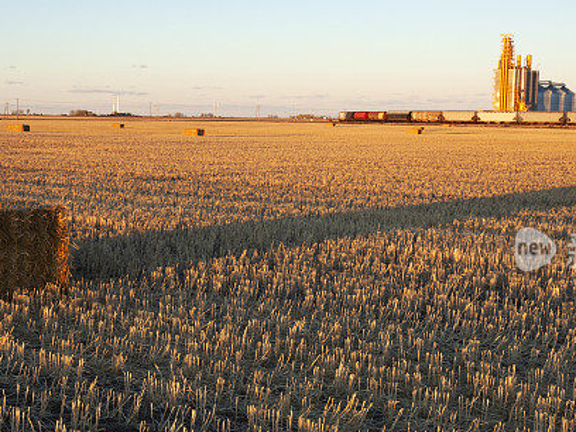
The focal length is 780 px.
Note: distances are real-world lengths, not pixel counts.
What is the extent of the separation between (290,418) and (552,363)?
9.08ft

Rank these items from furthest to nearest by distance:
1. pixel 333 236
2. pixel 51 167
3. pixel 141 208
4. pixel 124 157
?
pixel 124 157
pixel 51 167
pixel 141 208
pixel 333 236

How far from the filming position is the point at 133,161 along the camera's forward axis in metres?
31.8

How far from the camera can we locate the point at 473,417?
5740 millimetres

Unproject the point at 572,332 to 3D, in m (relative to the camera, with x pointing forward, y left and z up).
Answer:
(7.98, -2.87, -1.18)

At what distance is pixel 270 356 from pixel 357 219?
9088 millimetres

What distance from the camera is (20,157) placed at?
110ft

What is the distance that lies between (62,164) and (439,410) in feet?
86.6

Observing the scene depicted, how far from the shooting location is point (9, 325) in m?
7.56

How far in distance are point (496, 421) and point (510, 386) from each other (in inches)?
23.1

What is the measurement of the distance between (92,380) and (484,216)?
11797 mm

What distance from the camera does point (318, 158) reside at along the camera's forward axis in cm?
3624

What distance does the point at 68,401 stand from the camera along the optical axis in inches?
223

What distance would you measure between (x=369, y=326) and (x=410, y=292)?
1.50 meters

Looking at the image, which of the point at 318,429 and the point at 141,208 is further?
the point at 141,208

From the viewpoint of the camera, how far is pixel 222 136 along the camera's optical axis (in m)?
65.3

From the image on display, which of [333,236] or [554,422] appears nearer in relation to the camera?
[554,422]

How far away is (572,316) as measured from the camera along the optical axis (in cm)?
861

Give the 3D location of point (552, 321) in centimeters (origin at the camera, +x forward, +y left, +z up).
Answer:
(852, -285, -114)

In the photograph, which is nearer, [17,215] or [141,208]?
[17,215]

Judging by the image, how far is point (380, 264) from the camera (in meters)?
11.2

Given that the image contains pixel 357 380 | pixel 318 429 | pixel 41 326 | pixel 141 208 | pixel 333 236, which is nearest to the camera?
pixel 318 429

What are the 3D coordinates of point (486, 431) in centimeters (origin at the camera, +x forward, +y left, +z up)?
(545, -138, -150)
